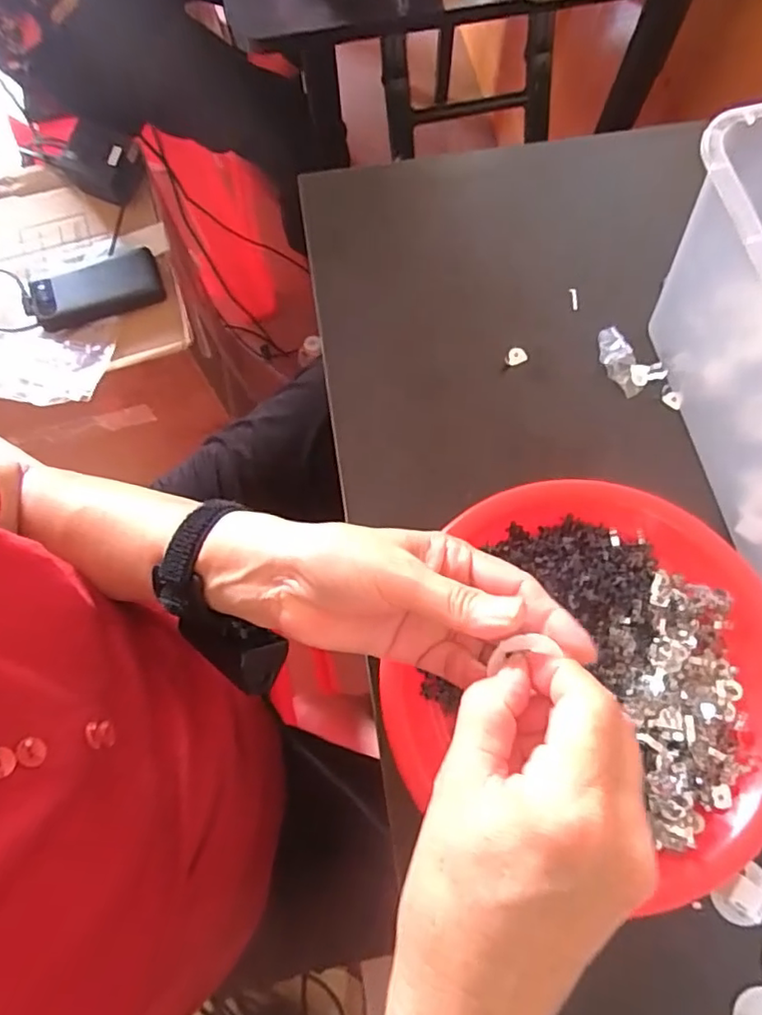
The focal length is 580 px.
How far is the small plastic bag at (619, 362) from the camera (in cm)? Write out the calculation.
Edges: (602, 329), (637, 394)
Real size ≈ 5.1 cm
Size in pixels = √((637 − 602)² + (394 − 329)²) = 74 px
Depth = focal length × real size ÷ size in pixels = 580 × 5.1 ÷ 74 = 40.0 cm
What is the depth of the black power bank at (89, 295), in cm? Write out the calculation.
Edges: (31, 309), (159, 269)
Real size ≈ 16.6 cm
Size in pixels = √((159 − 31)² + (309 − 269)²) = 134 px
Depth = focal length × real size ÷ size in pixels = 580 × 16.6 ÷ 134 = 71.9 cm
